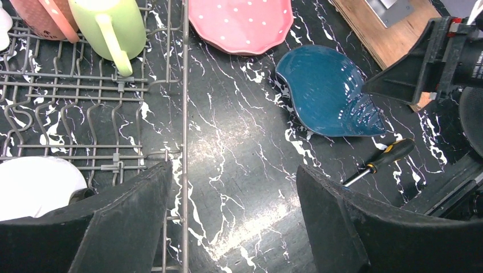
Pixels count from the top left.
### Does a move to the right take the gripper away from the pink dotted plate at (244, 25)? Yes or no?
no

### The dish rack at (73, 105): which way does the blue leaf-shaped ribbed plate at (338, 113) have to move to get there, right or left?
left

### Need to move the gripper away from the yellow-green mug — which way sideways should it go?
right

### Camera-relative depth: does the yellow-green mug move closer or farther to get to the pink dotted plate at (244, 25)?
farther

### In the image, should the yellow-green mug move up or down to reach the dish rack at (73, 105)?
down

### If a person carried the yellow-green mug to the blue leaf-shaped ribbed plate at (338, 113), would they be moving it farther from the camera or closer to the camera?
farther

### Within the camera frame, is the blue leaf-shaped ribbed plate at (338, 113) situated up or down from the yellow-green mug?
down

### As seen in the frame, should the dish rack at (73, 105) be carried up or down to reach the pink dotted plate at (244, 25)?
up

